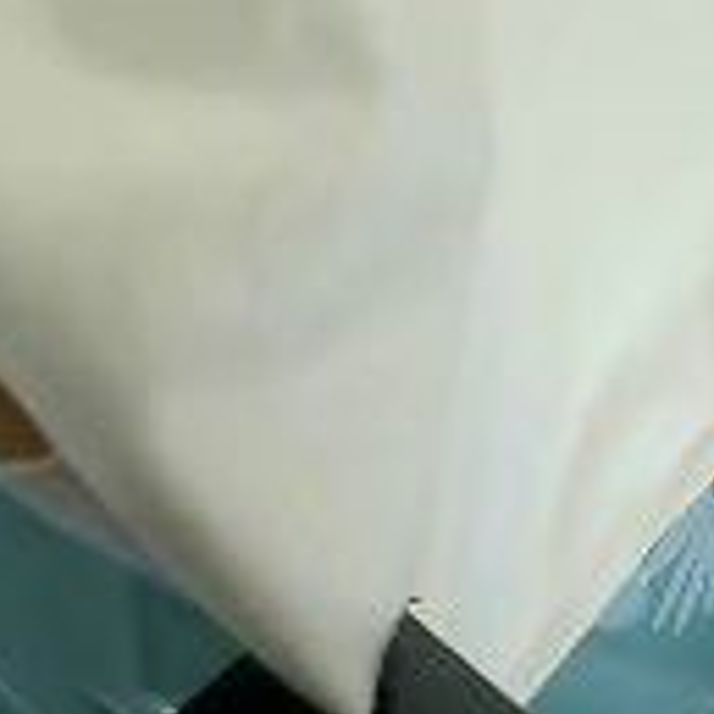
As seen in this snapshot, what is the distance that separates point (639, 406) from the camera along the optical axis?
301mm

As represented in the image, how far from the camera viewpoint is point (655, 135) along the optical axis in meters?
0.273

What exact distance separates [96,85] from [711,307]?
19.0cm

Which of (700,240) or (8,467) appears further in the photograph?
(700,240)

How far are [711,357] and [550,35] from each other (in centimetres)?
11.4

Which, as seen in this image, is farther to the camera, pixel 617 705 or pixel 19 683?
pixel 617 705

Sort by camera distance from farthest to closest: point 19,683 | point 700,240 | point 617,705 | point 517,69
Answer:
point 617,705
point 700,240
point 517,69
point 19,683

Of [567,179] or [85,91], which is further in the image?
[567,179]

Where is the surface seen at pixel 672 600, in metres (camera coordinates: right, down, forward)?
(0.093, 0.072, 0.389)

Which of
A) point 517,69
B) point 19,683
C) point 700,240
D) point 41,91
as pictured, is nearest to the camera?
point 41,91

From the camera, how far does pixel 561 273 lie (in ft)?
0.866

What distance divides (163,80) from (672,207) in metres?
0.150

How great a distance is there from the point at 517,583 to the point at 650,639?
0.387 feet

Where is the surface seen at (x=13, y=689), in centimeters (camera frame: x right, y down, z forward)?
(-5.0, 4.8, 19.0)

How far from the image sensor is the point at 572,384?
10.99 inches

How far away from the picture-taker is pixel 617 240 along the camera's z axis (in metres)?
0.276

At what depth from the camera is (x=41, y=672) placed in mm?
194

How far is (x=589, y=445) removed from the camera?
0.950 feet

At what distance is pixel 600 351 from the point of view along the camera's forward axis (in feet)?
0.930

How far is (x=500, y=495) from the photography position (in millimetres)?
271

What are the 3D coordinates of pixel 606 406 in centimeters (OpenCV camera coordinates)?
(5.5, 1.1, 29.1)
